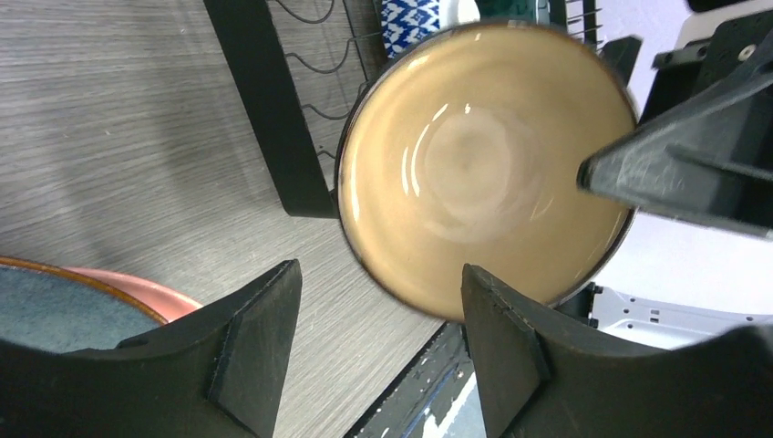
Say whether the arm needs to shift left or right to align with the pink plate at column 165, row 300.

Left.

